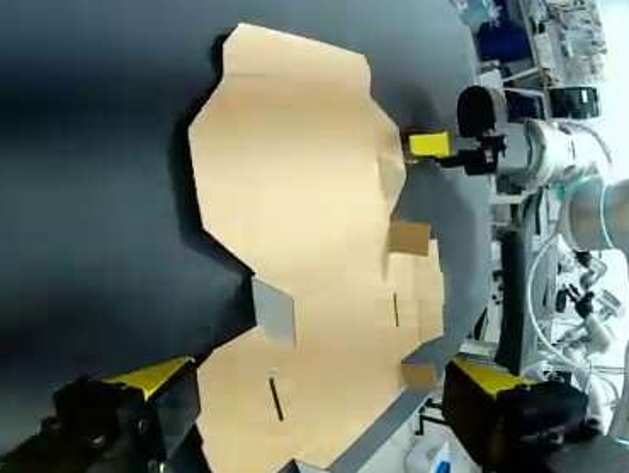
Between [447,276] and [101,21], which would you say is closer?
[101,21]

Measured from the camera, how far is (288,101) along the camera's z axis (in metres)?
0.269

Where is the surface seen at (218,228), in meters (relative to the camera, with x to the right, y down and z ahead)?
(-0.062, -0.005, 0.225)

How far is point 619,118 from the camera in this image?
10.116 feet

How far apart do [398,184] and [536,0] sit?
179.89 inches

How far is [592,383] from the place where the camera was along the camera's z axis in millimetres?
1090

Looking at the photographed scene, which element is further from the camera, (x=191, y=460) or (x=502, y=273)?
(x=502, y=273)

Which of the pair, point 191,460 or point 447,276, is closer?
point 191,460

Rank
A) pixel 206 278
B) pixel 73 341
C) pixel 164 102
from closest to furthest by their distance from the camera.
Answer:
pixel 73 341 < pixel 164 102 < pixel 206 278

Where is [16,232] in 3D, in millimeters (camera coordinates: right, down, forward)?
(-148, -2, 133)

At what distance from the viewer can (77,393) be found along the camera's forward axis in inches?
2.55

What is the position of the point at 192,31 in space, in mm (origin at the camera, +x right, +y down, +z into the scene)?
(-83, -138, 204)

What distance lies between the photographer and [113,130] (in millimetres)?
172

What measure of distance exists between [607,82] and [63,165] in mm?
5125

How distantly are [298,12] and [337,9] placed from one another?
68mm

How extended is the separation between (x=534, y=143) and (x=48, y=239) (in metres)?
0.504

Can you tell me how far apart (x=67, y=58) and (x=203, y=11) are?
0.105 meters

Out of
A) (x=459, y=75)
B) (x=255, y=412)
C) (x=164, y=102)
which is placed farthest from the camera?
(x=459, y=75)

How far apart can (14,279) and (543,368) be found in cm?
229.0

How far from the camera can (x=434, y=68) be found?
510 mm

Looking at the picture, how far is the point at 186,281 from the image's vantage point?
0.691ft

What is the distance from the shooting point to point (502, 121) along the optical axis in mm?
379

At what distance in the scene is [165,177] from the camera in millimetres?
199
